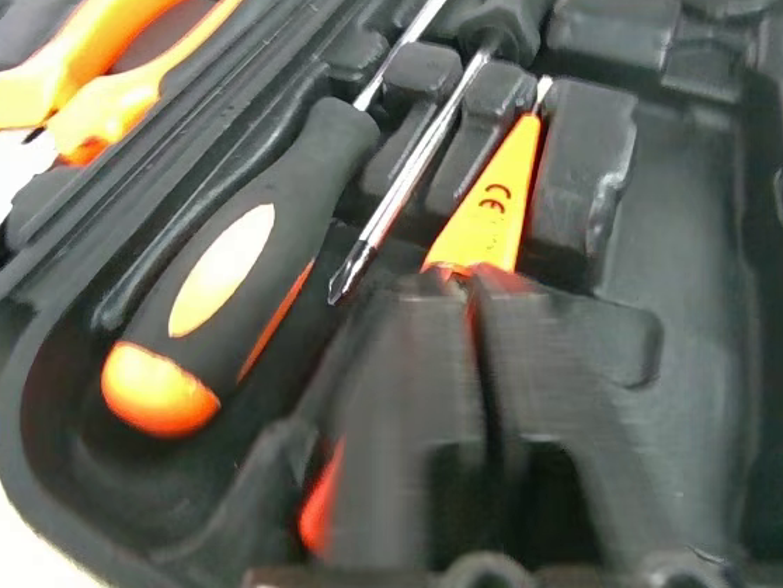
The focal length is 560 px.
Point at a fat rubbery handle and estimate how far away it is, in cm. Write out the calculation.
Pixel: (225, 286)
Endpoints: (196, 235), (293, 299)
Apparent span = sqrt((293 - 196)^2 + (299 - 235)^2) = 116 px
Real span: about 2.2 cm
Distance = focal length * real span / apparent span = 560 * 2.2 / 116 = 10.6 cm
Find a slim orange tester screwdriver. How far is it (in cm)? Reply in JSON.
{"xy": [490, 209], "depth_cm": 10.9}
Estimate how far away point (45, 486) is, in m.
0.078
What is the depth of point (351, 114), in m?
0.129
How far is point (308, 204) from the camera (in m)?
0.111
